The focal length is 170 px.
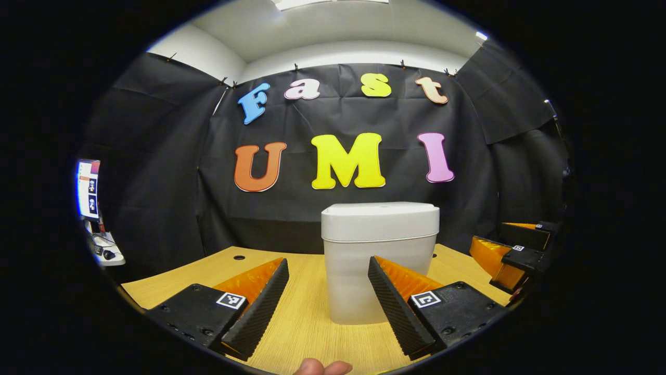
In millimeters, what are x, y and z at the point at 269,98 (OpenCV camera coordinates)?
(-373, -636, 806)

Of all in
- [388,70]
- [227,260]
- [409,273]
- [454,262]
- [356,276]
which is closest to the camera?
[409,273]

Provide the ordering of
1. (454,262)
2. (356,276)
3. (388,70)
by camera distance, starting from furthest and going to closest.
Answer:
(388,70)
(454,262)
(356,276)

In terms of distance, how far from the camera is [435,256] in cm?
51.1

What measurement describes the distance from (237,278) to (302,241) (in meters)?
0.622

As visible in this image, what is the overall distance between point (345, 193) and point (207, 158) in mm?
796

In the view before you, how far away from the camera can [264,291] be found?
0.275 ft

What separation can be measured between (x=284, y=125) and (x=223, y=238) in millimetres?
753

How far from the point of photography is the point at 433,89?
28.05 inches

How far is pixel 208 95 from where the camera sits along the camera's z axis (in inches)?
27.24

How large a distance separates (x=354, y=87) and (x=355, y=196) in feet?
2.305

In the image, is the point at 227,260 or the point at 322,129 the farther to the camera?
the point at 322,129

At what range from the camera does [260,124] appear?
2.605 ft

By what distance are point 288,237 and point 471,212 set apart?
0.905 m

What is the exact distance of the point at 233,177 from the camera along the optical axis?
2.513ft

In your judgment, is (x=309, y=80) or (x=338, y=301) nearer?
(x=338, y=301)

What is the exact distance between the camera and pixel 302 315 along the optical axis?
0.877 feet

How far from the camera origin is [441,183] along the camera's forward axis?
0.654 metres

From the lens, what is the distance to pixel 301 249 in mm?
683

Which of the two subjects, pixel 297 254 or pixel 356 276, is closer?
pixel 356 276

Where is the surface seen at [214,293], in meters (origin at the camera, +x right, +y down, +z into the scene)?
(-0.069, 0.069, 0.060)

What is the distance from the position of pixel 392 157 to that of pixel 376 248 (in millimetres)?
605

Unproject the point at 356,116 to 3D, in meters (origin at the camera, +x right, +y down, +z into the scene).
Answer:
(0.128, -0.431, 0.768)
